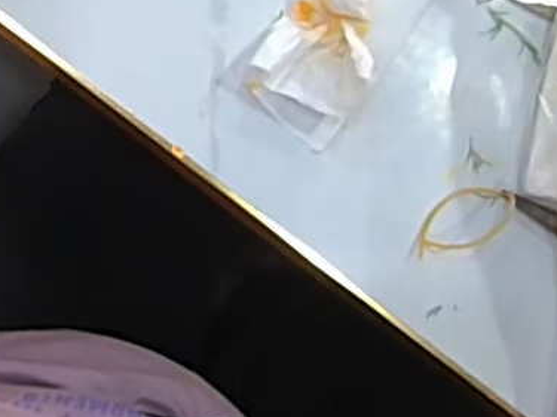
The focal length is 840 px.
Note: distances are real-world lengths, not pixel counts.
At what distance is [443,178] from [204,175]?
111 mm

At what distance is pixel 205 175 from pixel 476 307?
138 mm

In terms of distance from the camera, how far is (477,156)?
0.401 meters

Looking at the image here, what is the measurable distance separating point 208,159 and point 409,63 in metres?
0.105

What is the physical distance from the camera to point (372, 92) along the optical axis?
387 mm

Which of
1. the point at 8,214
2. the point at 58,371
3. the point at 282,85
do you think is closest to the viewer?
the point at 282,85

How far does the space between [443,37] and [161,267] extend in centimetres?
31.4

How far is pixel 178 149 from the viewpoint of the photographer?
36.7 cm

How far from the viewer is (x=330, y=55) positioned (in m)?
0.376

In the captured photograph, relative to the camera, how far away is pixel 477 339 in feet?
1.303

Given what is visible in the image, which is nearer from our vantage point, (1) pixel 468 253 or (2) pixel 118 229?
(1) pixel 468 253

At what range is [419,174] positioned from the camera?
392mm

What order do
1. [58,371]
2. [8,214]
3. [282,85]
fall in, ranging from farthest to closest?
1. [8,214]
2. [58,371]
3. [282,85]

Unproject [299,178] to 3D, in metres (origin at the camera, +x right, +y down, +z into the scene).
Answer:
(0.009, -0.014, 0.379)

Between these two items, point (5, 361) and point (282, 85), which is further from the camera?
point (5, 361)

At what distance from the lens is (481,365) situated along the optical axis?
39.7 cm

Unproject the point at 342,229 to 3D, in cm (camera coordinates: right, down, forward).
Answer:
(2.8, 0.9, 38.2)

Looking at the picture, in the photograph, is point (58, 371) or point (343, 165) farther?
point (58, 371)

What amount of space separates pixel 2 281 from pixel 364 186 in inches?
13.01

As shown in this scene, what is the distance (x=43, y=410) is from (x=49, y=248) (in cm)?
26.4

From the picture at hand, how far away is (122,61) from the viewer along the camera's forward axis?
36.3 centimetres

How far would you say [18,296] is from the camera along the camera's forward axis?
60.7cm

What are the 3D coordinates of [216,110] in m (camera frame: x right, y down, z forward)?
(-0.028, -0.044, 0.371)
